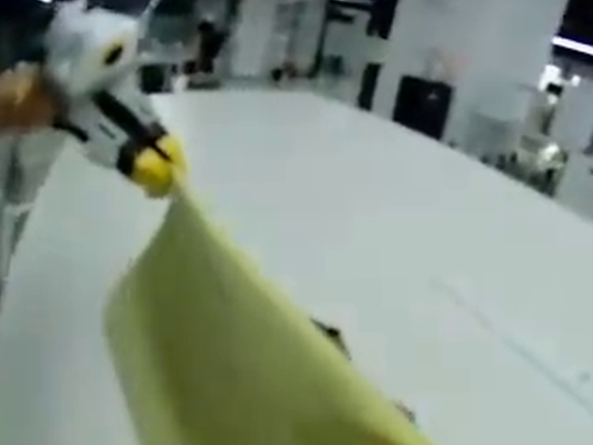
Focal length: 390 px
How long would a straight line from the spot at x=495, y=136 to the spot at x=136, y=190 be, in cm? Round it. 263 centimetres.
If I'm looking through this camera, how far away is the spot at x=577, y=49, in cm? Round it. 482 centimetres.
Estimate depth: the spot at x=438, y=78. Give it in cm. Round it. 267 centimetres.
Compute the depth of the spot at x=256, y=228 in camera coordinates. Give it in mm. 580 millimetres.
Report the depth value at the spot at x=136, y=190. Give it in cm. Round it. 68 centimetres.
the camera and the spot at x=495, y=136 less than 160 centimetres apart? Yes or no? No.
